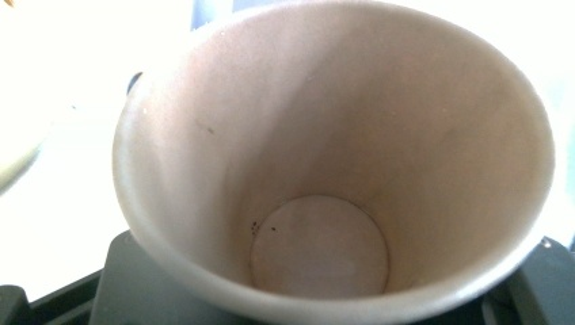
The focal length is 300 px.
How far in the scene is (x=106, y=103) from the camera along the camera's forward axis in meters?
0.286

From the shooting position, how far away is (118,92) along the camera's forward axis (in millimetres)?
296
